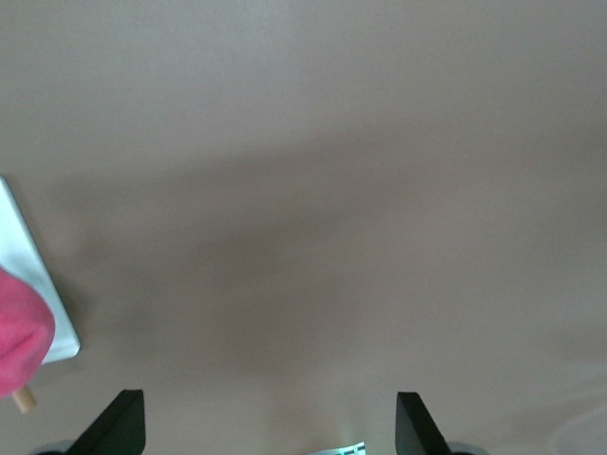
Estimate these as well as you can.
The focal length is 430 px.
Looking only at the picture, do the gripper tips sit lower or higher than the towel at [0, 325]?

Lower.

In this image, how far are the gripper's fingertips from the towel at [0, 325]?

~363 mm.

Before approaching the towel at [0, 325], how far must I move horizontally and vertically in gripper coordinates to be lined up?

Left: 275 mm; down: 42 mm.

